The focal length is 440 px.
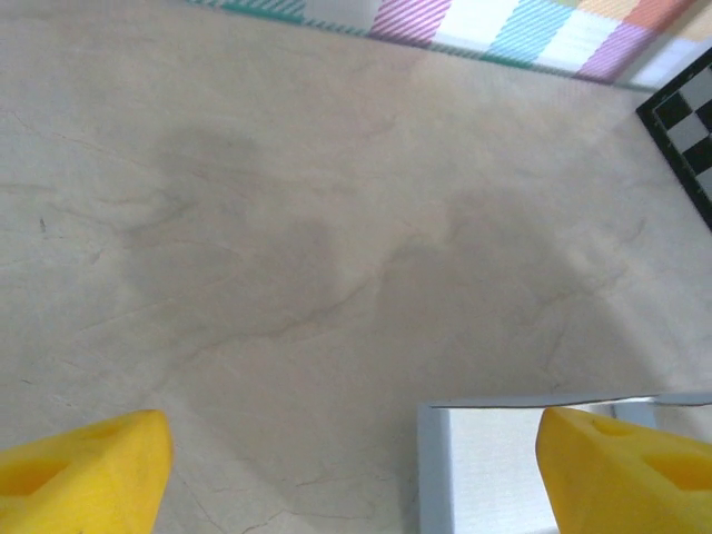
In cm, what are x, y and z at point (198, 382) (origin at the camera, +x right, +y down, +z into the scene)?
(-10.1, 7.6, 29.2)

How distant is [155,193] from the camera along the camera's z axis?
0.340m

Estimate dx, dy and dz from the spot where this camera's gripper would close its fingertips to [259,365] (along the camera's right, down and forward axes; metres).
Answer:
(-0.065, 0.034, 0.217)

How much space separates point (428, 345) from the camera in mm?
364

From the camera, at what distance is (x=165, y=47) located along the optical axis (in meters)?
0.409

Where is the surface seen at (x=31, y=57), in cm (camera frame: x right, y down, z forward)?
(-26.2, -17.4, 35.6)

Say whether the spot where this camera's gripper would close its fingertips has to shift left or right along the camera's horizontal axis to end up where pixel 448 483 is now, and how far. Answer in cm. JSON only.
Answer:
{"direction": "right", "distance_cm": 5.9}

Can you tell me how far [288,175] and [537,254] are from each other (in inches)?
10.59

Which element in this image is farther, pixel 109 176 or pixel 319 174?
pixel 319 174

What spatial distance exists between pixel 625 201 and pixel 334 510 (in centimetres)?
51.5

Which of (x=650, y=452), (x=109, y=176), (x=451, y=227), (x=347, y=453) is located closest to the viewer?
(x=650, y=452)

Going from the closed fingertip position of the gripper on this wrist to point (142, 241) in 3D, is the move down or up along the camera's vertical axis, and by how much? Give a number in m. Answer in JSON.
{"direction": "up", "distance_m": 0.055}

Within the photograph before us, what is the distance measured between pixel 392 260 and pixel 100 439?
1.066 feet

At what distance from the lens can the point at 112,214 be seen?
32.1 cm

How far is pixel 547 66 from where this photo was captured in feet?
2.130

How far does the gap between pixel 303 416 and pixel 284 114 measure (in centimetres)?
28.1

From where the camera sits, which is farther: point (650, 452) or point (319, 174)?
point (319, 174)

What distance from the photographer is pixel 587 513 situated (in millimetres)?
76

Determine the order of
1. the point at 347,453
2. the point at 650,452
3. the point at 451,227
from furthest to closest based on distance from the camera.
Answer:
the point at 451,227 > the point at 347,453 > the point at 650,452

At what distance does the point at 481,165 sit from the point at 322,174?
0.194m

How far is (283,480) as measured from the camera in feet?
0.928

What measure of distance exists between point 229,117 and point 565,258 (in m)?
0.372

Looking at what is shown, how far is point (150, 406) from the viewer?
0.276 m

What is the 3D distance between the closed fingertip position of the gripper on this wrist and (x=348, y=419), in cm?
23.4

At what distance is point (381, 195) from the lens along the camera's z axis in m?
0.418

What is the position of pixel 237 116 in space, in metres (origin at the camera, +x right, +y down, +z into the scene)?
(-0.103, -0.140, 0.401)

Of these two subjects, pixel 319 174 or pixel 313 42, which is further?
pixel 313 42
